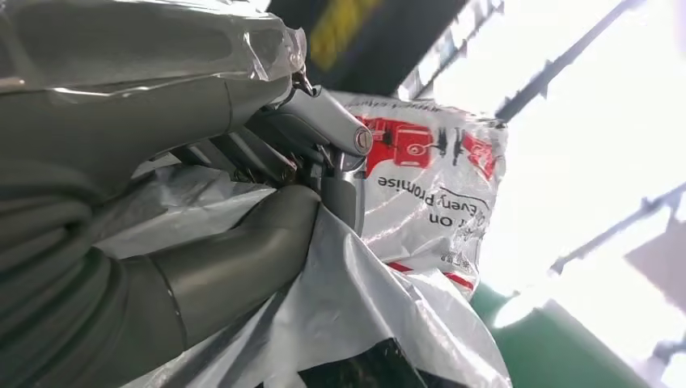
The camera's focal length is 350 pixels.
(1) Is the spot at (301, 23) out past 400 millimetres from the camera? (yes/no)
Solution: no
